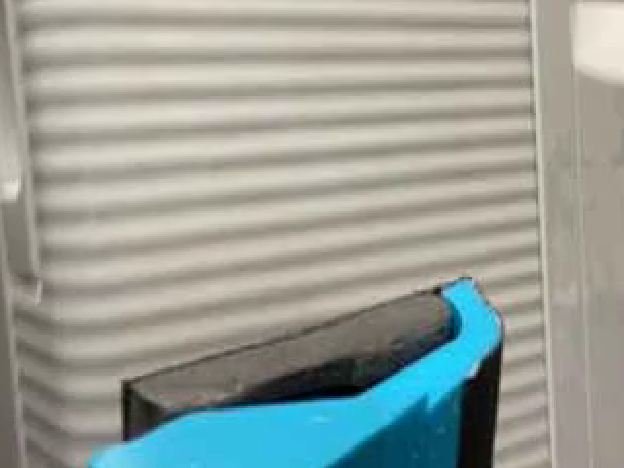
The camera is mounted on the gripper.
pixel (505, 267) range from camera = 22.6 centimetres
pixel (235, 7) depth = 18.3 centimetres
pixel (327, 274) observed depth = 19.8 centimetres
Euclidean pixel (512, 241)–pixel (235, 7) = 9.1 centimetres
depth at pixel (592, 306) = 24.3 centimetres
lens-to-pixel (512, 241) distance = 22.7 centimetres
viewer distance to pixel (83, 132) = 17.1 centimetres
